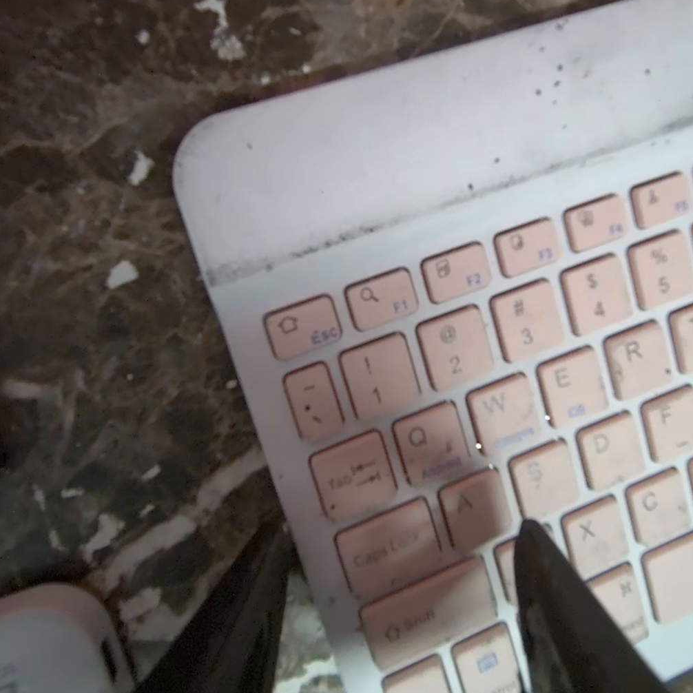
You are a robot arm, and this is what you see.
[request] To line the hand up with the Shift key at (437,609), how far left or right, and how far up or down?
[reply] Just 0.3 in to the right and 0.7 in down.
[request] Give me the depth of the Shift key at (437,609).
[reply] 4.0 in or so.
